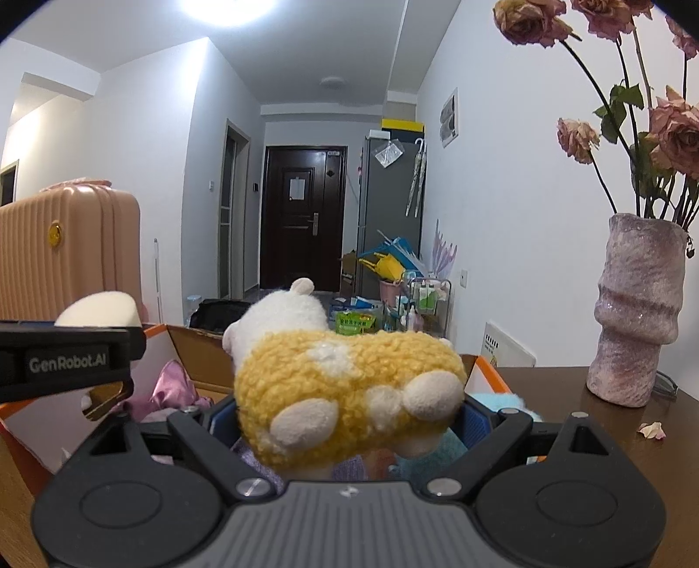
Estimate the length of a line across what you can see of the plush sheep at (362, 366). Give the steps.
True size ≈ 8.2 cm
Opposite edges: (234, 397), (449, 345)
Size in the image = √((449 - 234)² + (397 - 345)²) = 221 px
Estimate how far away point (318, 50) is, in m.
2.333
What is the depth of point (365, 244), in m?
2.809
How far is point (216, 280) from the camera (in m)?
3.194
